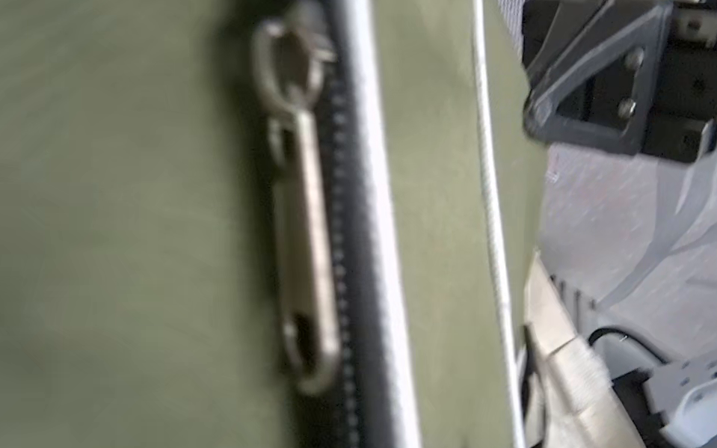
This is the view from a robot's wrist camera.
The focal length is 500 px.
the point at x=160, y=268 depth from viewpoint (mm)	46
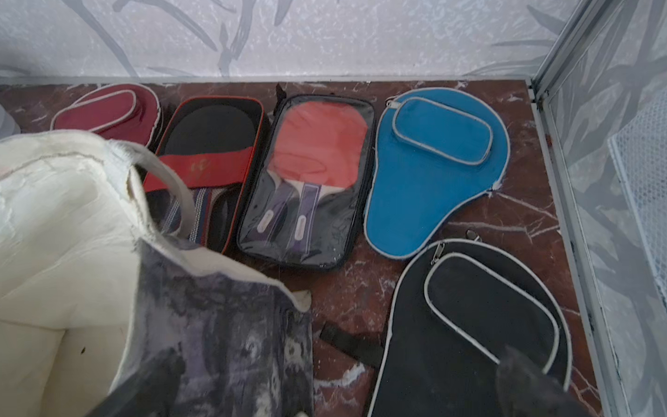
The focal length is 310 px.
the point at x=126, y=194 depth from viewpoint (mm)	216
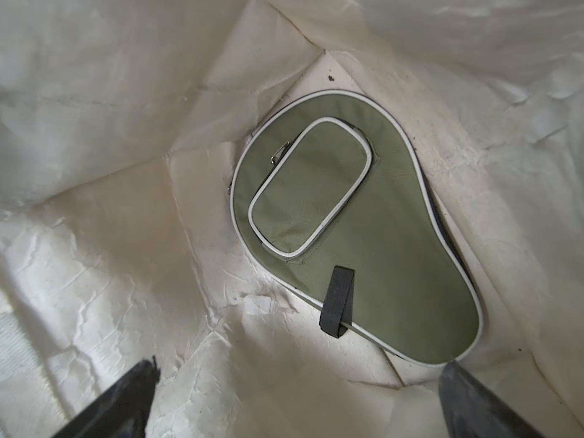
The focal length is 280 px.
the point at x=445, y=328 depth from viewpoint (mm)	250
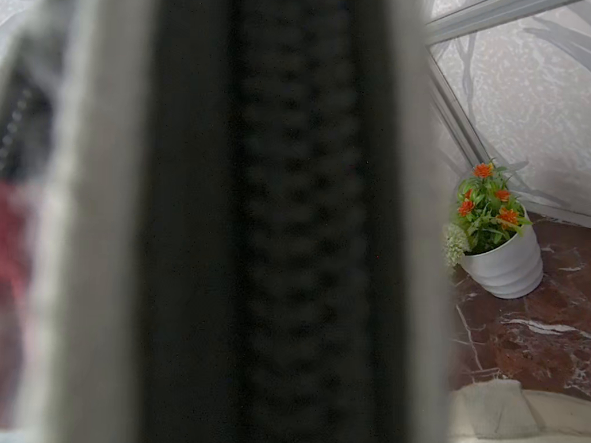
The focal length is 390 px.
the point at x=582, y=69 depth from viewpoint (mm)	535
